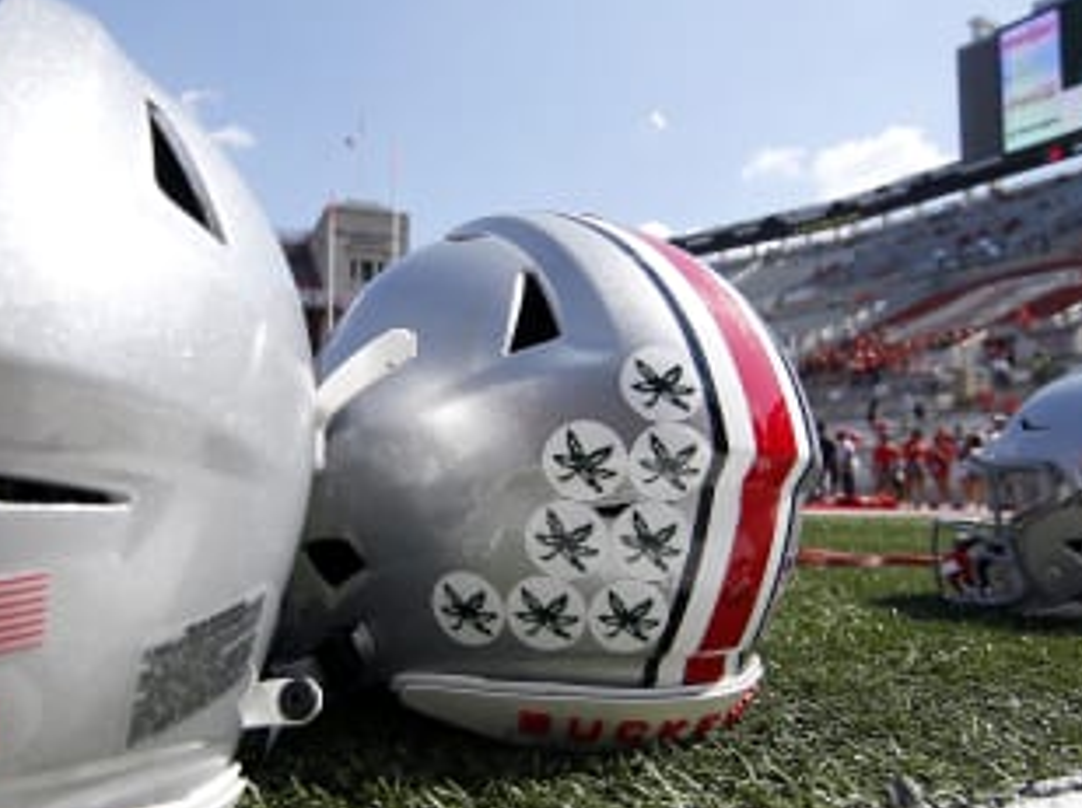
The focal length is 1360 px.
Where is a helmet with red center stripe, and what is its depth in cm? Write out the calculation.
Location: (555, 487)
Opposite edges: (491, 732), (618, 229)
Size in pixels = √((618 − 491)² + (732 − 229)²) = 519 px
True size ≈ 22.1 cm
Depth = focal length × true size ÷ size in pixels = 1360 × 22.1 ÷ 519 = 57.9 cm
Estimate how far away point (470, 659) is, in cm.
57.6
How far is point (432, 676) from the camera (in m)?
0.57
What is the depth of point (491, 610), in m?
0.57
